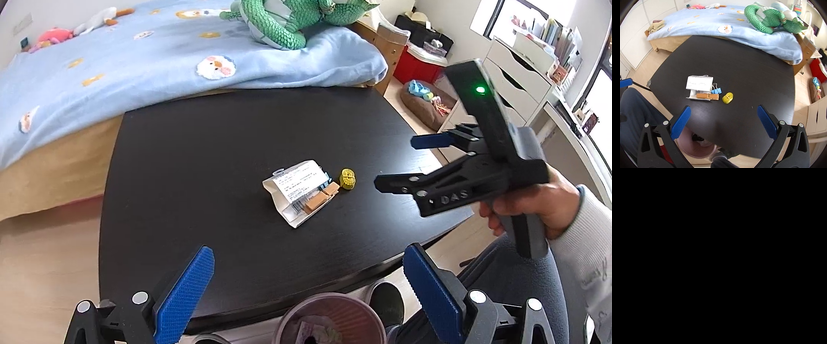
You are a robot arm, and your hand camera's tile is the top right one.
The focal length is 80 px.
Give an estimate of the distance between the blue binder clip @ (716,90) and the bin @ (692,147).
420 millimetres
Using depth, how far is the point at (667,101) from the yellow scrap @ (727,97)?
197 millimetres
Taking depth into account, what's the distance between the point at (687,127) and the point at (736,43)?
379 millimetres
